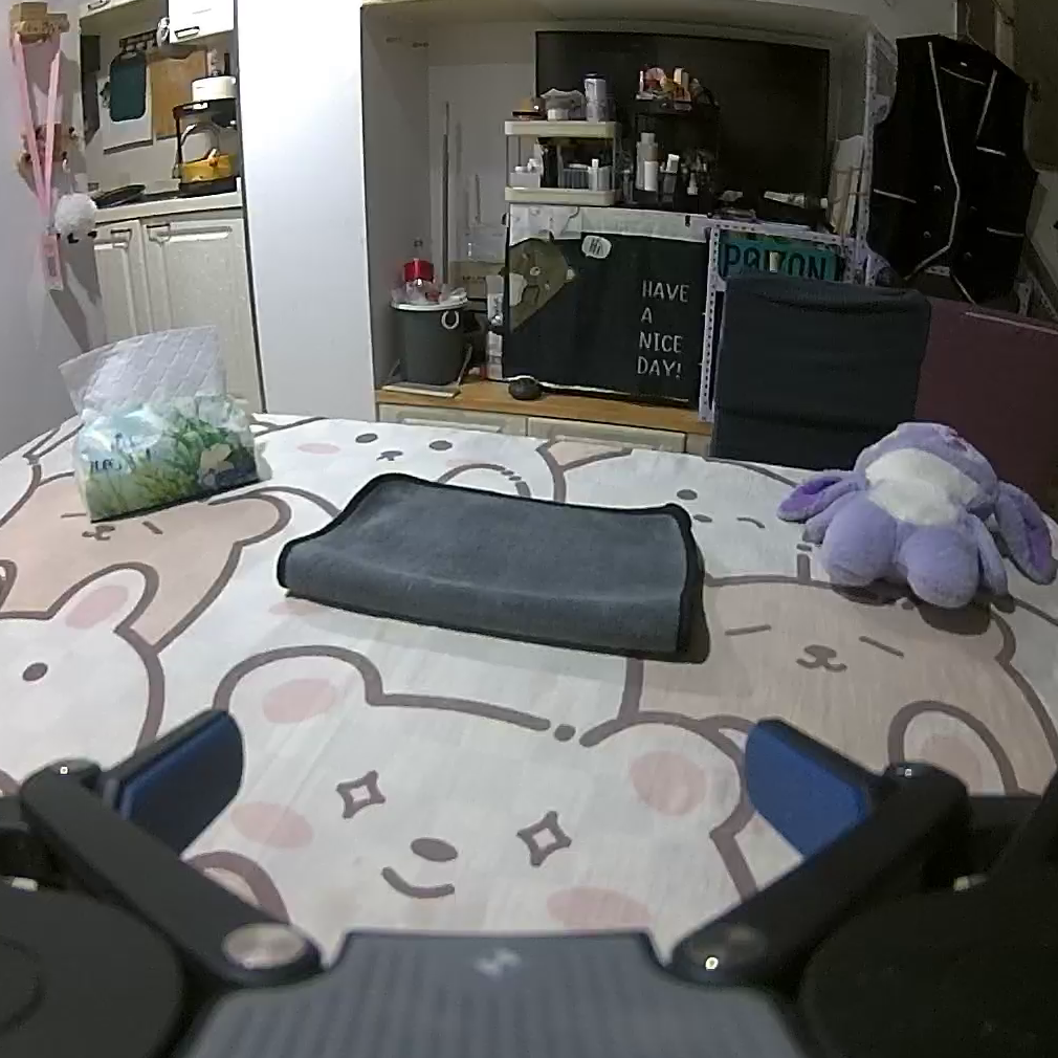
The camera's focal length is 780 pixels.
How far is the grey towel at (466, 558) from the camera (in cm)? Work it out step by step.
Physical size ≈ 30.6 cm
Opposite edges: (300, 539), (701, 585)
Apparent size = √((701 - 300)² + (585 - 539)²) = 404 px
Distance from the camera = focal length · physical size / apparent size = 780 · 30.6 / 404 = 59.1 cm
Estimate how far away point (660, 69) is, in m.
1.92
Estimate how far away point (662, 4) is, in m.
1.77
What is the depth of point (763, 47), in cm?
200.4
